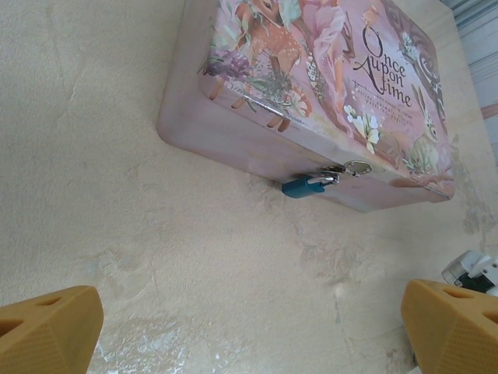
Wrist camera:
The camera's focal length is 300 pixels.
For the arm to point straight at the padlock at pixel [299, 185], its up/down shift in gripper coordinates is 3.4 centimeters down.
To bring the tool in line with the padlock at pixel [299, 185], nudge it right.
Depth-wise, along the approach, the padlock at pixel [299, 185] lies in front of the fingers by 14.6 centimeters.
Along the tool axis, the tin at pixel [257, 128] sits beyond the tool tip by 10.4 centimeters.
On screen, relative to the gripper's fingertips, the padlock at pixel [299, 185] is higher.
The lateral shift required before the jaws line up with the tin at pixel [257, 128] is 0.5 centimeters right.
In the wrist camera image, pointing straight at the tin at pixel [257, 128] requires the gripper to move up.
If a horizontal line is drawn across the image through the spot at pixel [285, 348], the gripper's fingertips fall above it.
